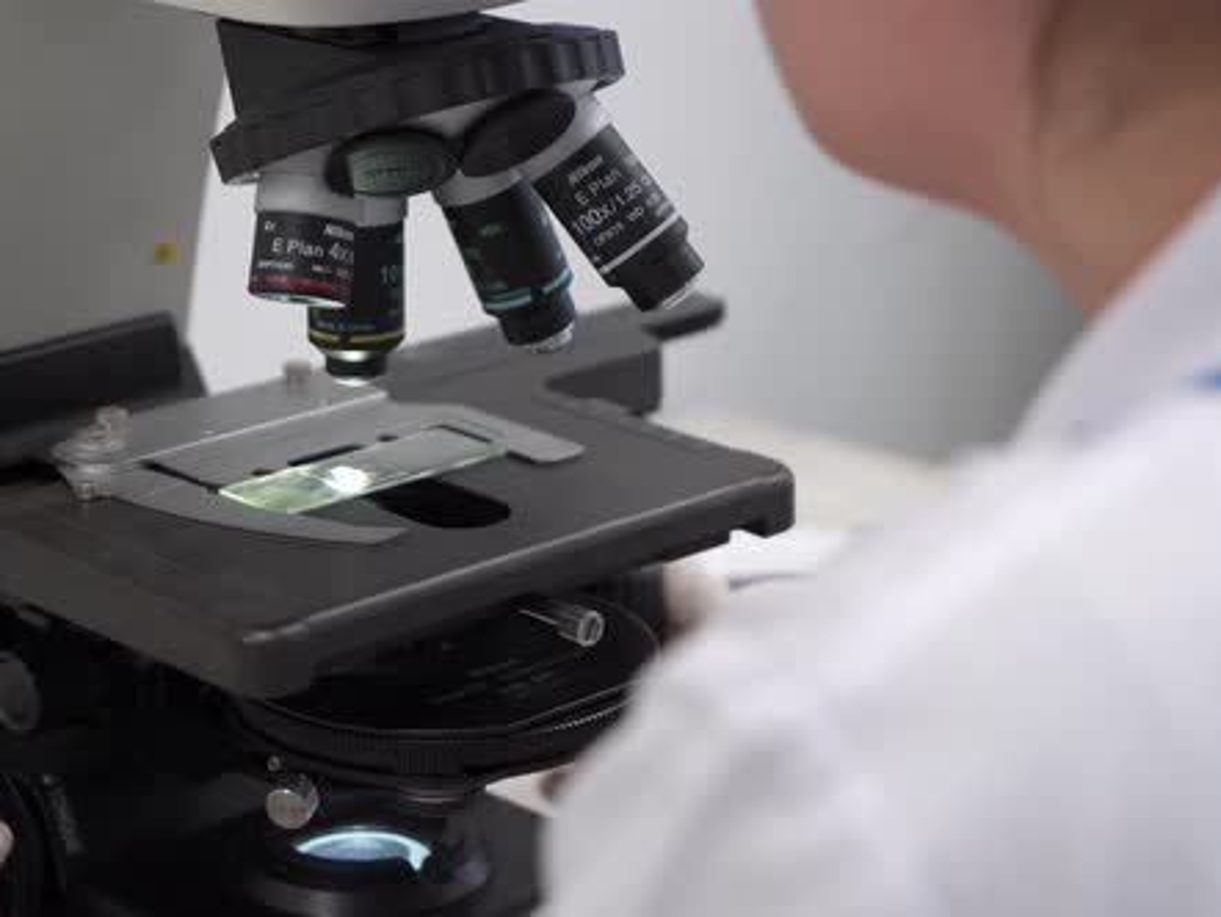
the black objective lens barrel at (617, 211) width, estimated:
2.1 centimetres
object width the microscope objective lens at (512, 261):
1.9 centimetres
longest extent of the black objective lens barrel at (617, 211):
4.1 centimetres
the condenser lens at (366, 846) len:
3.0 centimetres
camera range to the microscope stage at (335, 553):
75.4 centimetres
